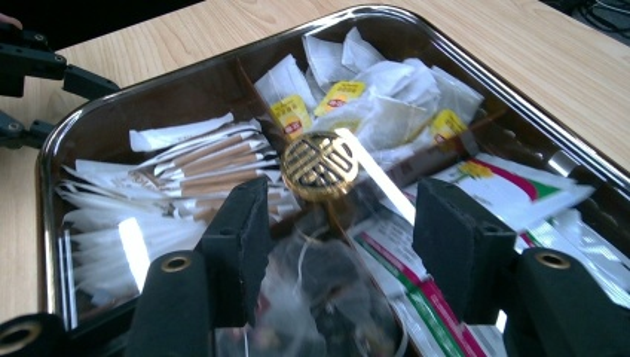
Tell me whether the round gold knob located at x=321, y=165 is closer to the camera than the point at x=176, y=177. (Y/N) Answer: Y.
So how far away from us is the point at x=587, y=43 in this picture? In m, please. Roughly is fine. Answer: 0.29 meters.
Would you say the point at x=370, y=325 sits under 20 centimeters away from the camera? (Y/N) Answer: Y.
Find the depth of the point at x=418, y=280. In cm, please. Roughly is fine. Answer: 14 centimeters.
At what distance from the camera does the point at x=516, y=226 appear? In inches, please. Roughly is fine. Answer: 6 inches.
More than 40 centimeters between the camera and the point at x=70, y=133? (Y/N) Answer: N.
